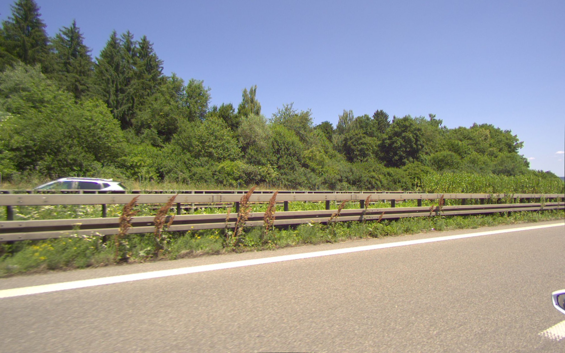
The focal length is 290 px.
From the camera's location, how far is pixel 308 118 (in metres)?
54.2

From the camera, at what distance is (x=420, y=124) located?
2636 inches

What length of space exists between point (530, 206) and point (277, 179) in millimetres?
27020

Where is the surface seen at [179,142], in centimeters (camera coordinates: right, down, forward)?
(-1407, -458, 3855)

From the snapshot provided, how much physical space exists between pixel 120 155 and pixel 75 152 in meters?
4.67

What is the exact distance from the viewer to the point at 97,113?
103 ft

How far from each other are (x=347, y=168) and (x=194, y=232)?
40.7 meters

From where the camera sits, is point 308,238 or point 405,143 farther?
point 405,143

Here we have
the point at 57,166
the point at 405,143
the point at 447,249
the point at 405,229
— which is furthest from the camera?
the point at 405,143

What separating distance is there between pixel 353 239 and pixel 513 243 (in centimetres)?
393

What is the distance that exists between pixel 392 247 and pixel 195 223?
430cm

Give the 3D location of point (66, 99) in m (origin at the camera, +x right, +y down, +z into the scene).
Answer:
(-23.53, -8.23, 31.26)

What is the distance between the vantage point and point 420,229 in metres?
8.90

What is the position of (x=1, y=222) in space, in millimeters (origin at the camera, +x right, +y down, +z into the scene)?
(-4463, 664, 4572)

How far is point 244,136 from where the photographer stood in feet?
137

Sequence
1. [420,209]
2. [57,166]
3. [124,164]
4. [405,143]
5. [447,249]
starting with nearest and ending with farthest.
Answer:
1. [447,249]
2. [420,209]
3. [57,166]
4. [124,164]
5. [405,143]

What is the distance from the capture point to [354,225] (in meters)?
8.02

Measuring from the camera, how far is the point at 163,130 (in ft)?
154

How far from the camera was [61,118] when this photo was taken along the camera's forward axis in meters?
29.6

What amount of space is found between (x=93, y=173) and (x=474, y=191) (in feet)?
103

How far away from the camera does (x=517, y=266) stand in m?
5.26

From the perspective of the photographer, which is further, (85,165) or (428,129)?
(428,129)

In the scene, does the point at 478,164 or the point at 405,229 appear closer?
the point at 405,229
